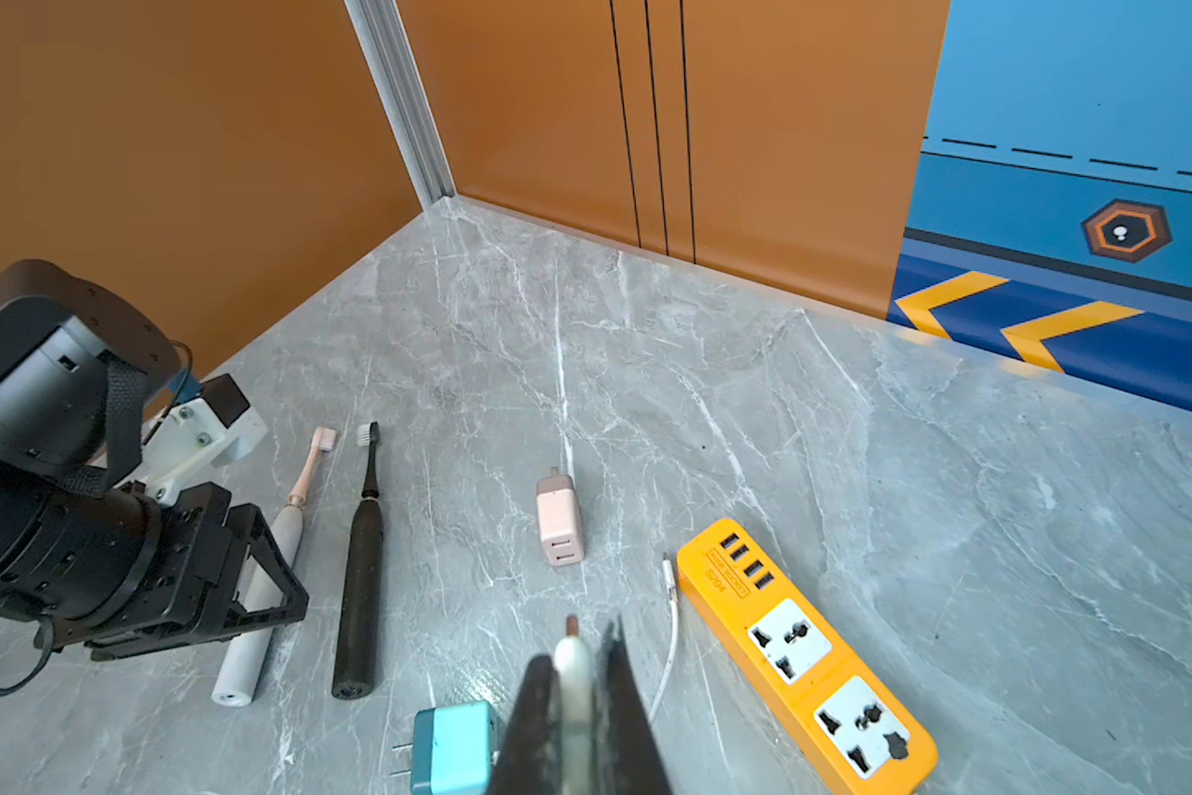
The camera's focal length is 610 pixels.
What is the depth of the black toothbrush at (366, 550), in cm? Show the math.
Real span ≈ 16.5 cm
Edges: (352, 698), (375, 470)
Apparent span = √((375 - 352)² + (698 - 470)²) = 229 px
Distance from the camera = focal length · real span / apparent span = 610 · 16.5 / 229 = 44.0 cm
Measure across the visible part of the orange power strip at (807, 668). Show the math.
Real span ≈ 5.4 cm
Edges: (766, 699), (844, 641)
Apparent span = √((844 - 766)² + (699 - 641)²) = 97 px
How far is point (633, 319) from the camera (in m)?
0.60
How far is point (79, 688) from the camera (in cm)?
43.7
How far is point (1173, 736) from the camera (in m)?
0.31
